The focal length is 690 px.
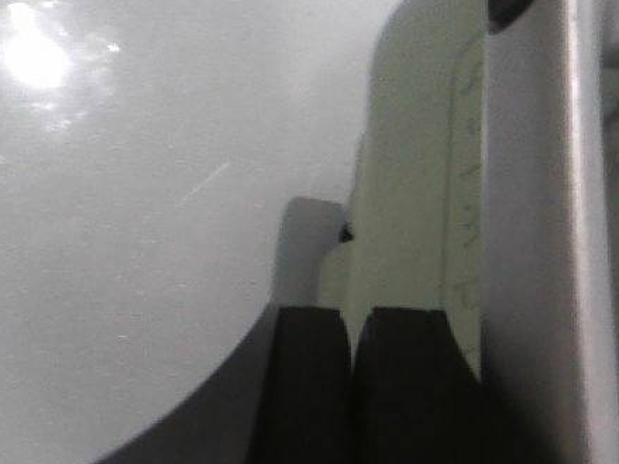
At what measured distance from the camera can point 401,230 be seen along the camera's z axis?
0.613 feet

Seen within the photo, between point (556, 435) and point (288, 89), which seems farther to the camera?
point (288, 89)

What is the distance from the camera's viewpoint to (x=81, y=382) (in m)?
0.288

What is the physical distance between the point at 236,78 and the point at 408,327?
0.267 m

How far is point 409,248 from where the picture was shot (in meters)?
0.180

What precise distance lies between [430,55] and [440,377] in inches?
4.66

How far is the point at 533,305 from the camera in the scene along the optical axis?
102 mm

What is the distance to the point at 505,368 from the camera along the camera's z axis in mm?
105

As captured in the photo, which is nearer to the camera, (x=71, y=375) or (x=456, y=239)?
(x=456, y=239)

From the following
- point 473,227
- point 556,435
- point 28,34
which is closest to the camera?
point 556,435

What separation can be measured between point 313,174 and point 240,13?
9.3 centimetres

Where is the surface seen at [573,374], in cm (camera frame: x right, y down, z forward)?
(3.6, 1.9, 9.3)

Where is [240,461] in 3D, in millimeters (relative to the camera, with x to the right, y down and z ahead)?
(-7, 24, 74)

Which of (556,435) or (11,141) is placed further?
(11,141)

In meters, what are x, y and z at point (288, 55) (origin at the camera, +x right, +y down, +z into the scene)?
(-0.011, -0.094, 0.368)

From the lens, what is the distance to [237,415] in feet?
0.271

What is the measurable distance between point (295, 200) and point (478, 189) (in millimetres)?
201

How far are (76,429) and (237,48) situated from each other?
19.4 cm

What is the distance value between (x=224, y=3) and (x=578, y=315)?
306 millimetres

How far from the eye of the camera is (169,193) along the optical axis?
322 millimetres

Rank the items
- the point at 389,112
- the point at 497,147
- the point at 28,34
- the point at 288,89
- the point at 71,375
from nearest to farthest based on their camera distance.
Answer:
1. the point at 497,147
2. the point at 389,112
3. the point at 71,375
4. the point at 28,34
5. the point at 288,89

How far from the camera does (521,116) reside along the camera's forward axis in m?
0.111

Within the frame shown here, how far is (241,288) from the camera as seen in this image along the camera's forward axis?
326mm
